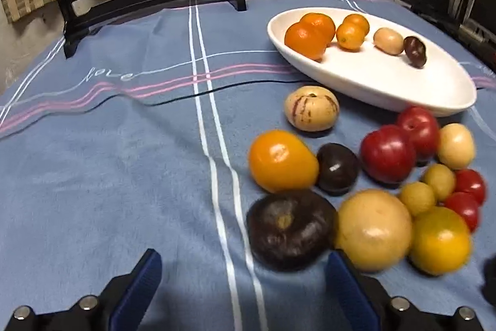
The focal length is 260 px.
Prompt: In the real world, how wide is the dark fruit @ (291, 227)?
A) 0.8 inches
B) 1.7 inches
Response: B

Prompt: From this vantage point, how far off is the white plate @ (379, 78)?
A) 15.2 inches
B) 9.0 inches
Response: B

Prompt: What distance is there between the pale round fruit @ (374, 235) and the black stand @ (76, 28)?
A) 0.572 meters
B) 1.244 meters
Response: A

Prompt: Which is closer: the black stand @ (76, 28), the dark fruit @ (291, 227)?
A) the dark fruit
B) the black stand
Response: A

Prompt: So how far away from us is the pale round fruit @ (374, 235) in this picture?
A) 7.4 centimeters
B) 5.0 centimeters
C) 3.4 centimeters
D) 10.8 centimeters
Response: D

